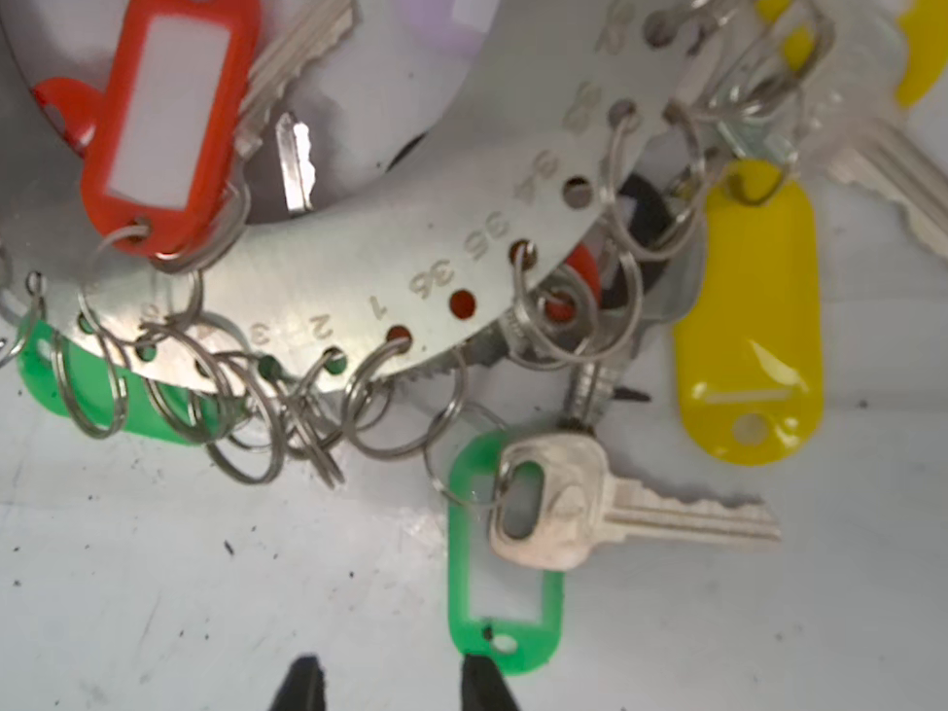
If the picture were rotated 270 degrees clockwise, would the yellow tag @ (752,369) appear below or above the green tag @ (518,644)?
Above
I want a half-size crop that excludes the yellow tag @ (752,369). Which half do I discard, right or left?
Right
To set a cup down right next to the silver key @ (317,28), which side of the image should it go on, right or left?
Left
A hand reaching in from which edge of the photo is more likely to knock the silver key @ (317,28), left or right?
Left
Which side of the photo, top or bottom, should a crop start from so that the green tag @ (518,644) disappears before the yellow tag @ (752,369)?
Bottom
